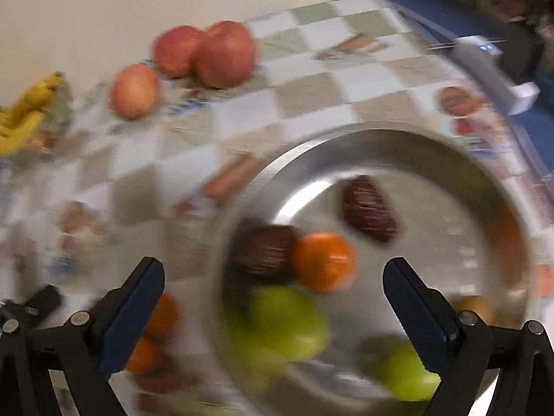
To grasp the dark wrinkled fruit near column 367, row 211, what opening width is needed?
The dark wrinkled fruit near column 367, row 211: about 0.030 m.
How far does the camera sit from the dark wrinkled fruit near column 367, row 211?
It's roughly 0.181 m from the lens.
